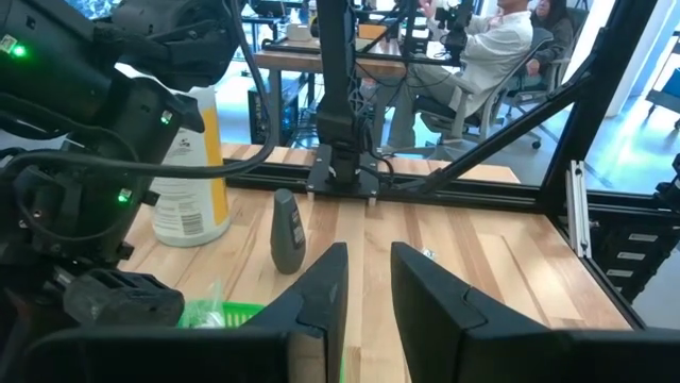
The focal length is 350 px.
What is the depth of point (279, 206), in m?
0.40
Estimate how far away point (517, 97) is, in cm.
282.5
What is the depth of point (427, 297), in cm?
7.2
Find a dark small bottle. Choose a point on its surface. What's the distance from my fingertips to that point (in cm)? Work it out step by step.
Where the fingertips would meet: at (374, 254), depth ≈ 11.0 cm
Dark small bottle: at (289, 244), depth ≈ 41.5 cm
Ahead = object depth - fingertip depth = 41.5 - 11.0 = 30.5 cm
Right of the fingertips ≈ -7.4 cm
Down from the fingertips ≈ 4.0 cm
Total distance = √(ahead² + right² + down²) = √(30.5² + (-7.4)² + 4.0²) = 31.6 cm
